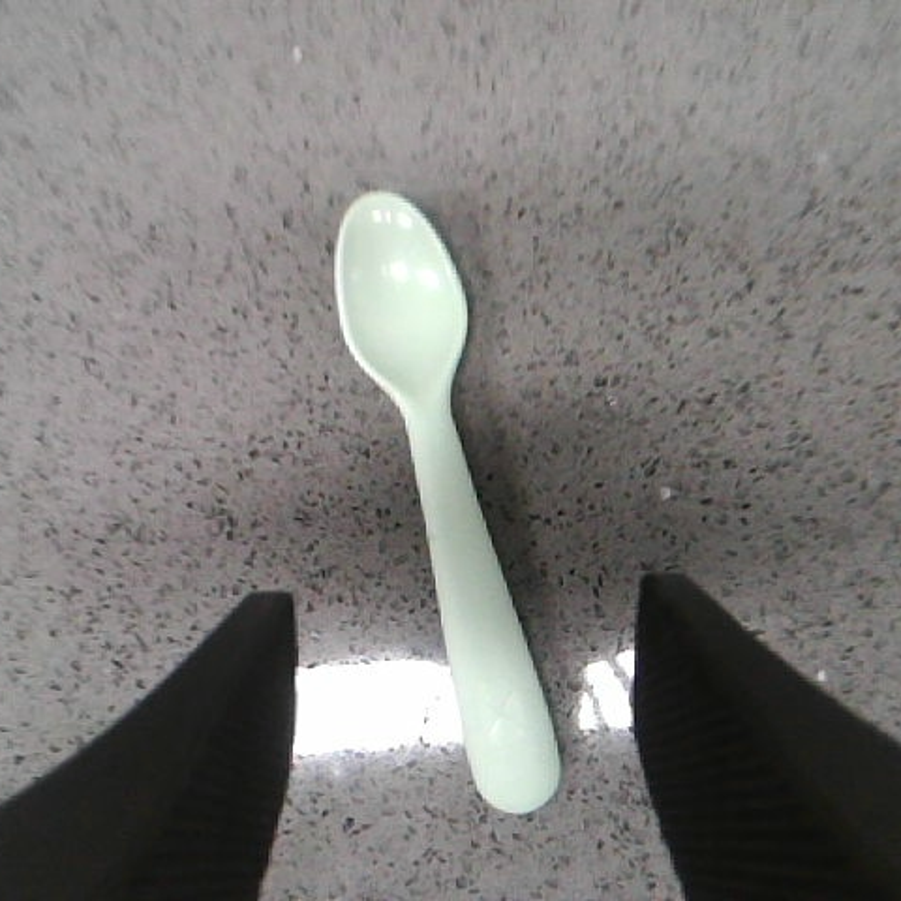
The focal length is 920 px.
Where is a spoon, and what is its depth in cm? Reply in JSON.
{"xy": [449, 517], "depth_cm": 22.6}
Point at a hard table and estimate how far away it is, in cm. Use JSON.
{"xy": [821, 280], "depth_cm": 23.5}
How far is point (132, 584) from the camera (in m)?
0.239
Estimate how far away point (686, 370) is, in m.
0.235
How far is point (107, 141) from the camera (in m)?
0.253
